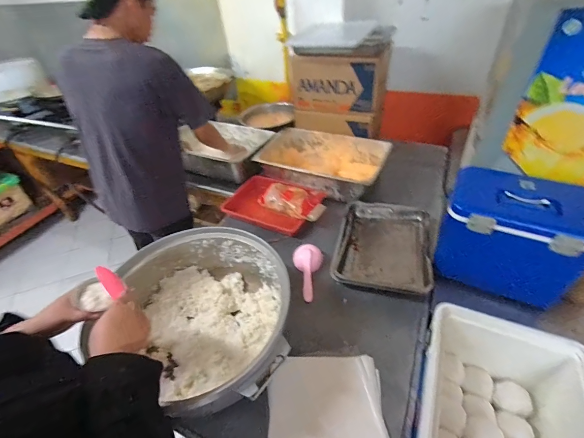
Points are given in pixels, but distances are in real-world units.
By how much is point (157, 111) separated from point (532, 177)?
47.06 inches

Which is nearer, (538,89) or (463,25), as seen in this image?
(538,89)

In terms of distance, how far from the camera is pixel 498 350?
2.442 ft

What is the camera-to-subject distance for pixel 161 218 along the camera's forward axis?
1.237 m

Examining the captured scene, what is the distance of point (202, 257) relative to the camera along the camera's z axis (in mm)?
924

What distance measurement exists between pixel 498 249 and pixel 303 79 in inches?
38.80

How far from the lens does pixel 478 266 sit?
0.845m

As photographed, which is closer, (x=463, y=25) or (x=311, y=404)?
(x=311, y=404)

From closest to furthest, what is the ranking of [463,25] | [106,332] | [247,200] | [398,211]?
[106,332]
[398,211]
[247,200]
[463,25]

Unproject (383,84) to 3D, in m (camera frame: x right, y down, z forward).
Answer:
(0.407, -0.601, 1.347)

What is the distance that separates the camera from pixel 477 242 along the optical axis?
32.51 inches

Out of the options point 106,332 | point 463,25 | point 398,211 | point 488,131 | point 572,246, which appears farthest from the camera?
point 463,25

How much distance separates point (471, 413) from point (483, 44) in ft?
5.503

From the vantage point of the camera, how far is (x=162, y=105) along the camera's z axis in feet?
3.565

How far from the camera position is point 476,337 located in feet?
2.442

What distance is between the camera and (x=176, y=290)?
0.913m

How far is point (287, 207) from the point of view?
1.207 m

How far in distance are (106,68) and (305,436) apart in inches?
46.05

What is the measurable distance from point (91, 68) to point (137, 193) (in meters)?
0.426

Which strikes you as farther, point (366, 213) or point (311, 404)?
point (366, 213)

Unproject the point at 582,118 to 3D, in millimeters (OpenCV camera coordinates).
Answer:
(670, -233, 699)

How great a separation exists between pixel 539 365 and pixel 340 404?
18.93 inches

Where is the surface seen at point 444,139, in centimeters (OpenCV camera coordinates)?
(82.8, -43.3, 164.4)
